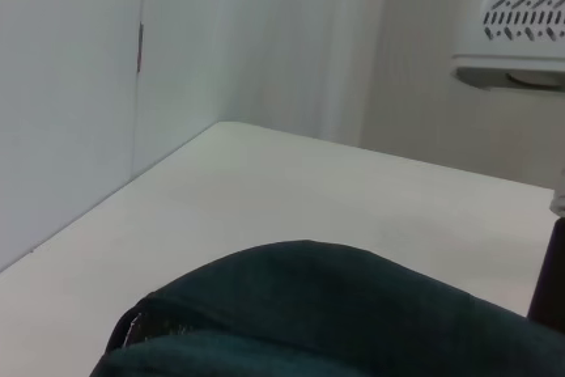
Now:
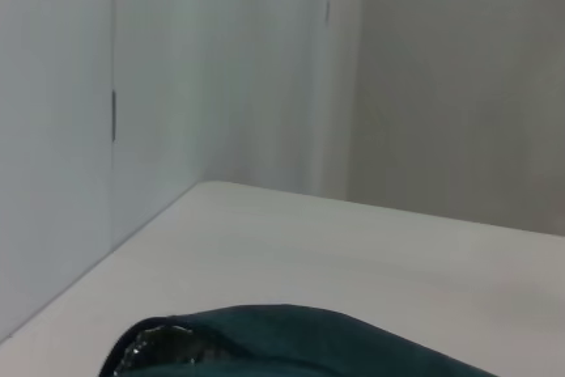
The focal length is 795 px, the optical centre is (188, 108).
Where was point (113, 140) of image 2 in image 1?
[136, 73]
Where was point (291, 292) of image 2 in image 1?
[302, 230]
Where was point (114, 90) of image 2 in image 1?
[141, 23]
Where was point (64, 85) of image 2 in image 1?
[94, 14]
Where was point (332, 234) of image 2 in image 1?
[345, 179]
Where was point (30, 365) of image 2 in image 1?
[50, 280]
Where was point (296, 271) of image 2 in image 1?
[307, 211]
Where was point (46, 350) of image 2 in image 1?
[65, 267]
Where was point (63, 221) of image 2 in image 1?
[85, 147]
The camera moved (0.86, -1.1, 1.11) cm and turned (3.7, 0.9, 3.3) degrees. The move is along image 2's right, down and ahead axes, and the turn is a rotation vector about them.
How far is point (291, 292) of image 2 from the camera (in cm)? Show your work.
Same point in image 1: (302, 230)
Lens distortion: small
Corrected for the turn = (302, 230) rotated by (-3.7, -0.9, -3.3) degrees = (299, 276)
Shift in y = 276 - 292 = -16 px
Pixels from centre = 276 - 108 = 168 px
Depth = (focal length * move down - pixels from centre * move ahead) / shift = (795 * (-1.1) - 168 * 1.11) / (-16) = (-874.5 - 186.48) / (-16) = -1060.98 / (-16) = 66.3 cm
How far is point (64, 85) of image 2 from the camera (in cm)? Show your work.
Same point in image 1: (94, 14)
Lens distortion: small
Corrected for the turn = (94, 14) rotated by (-3.7, -0.9, -3.3) degrees = (78, 71)
Shift in x = 78 - 64 = 14 px
Pixels from centre = 78 - 188 = -110 px
Depth = (focal length * move right - pixels from centre * move ahead) / shift = (795 * 0.86 - (-110) * 1.11) / 14 = (683.7 - (-122.1)) / 14 = 805.8 / 14 = 57.6 cm
